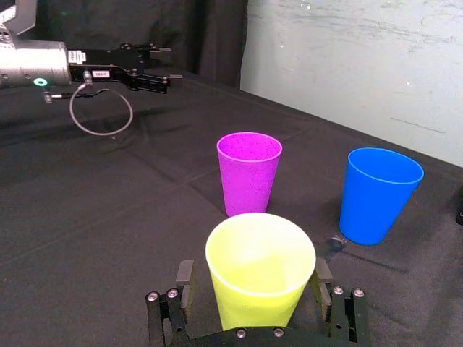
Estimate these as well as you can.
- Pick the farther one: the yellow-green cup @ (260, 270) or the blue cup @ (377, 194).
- the blue cup
